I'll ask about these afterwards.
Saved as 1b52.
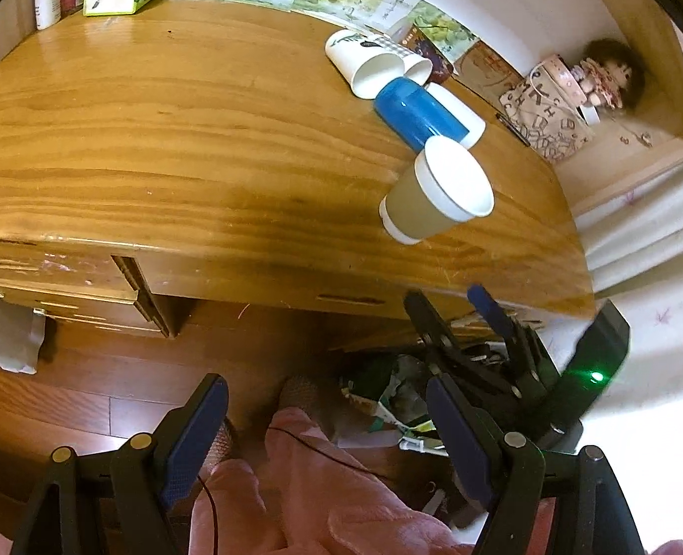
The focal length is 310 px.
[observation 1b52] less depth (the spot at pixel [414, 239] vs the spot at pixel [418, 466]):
The spot at pixel [414, 239]
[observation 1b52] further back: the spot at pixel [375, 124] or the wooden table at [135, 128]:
The spot at pixel [375, 124]
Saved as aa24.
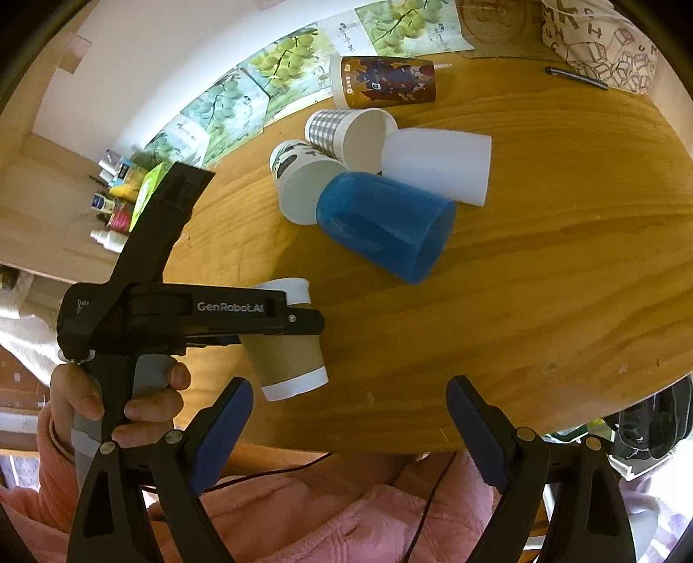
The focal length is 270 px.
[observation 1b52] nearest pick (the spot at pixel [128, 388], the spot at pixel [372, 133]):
The spot at pixel [372, 133]
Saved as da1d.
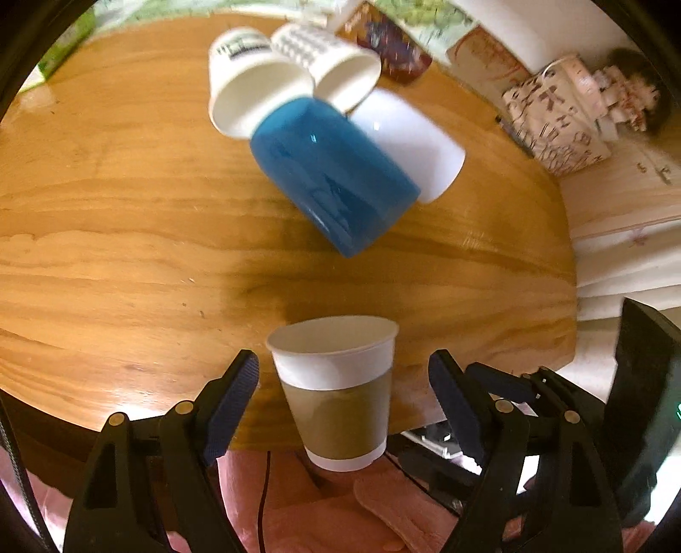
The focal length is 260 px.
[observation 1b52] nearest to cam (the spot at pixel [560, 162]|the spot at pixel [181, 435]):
The spot at pixel [181, 435]
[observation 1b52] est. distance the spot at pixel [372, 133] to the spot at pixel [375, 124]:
1.9 centimetres
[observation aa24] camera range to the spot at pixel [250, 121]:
36.8 centimetres
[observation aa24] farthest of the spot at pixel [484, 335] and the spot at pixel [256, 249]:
The spot at pixel [256, 249]
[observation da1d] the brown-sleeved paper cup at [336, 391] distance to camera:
10.0 centimetres
